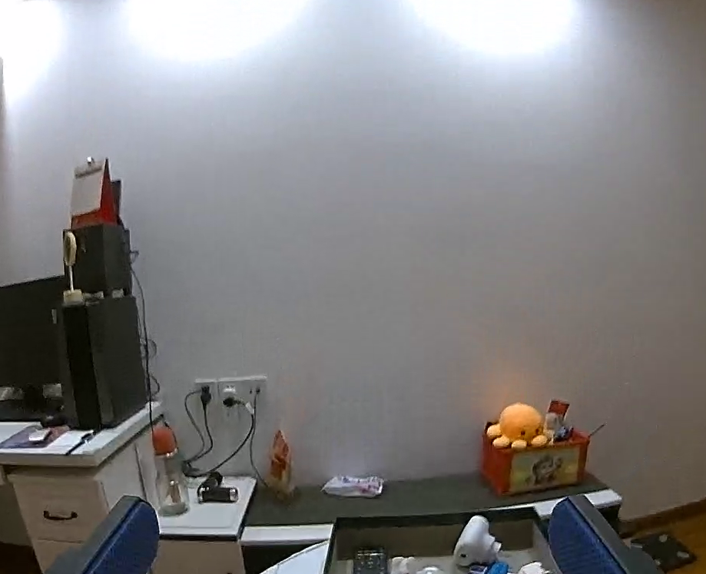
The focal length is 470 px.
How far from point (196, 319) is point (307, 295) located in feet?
1.23

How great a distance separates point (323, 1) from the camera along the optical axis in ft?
5.04

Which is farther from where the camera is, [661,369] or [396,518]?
[661,369]

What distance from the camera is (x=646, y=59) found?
1.61 m

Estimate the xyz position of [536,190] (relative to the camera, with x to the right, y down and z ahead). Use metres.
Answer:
(0.641, -0.358, 1.566)

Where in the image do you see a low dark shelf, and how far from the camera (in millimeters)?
[439,495], 1373 millimeters

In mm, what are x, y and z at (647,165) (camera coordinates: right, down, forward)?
(1171, -534, 1599)

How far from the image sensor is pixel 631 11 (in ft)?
5.30

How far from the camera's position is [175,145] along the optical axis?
1499 millimetres

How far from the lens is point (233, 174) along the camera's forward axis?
1507 millimetres

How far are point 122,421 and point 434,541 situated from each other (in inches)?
40.61

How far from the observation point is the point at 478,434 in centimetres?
154.0

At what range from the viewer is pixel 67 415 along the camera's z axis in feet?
3.73

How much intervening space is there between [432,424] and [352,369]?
1.095ft

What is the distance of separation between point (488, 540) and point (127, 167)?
1.56 metres

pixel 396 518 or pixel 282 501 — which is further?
pixel 282 501

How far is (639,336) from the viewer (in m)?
1.58

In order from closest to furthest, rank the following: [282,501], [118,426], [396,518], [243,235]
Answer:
[396,518] < [118,426] < [282,501] < [243,235]
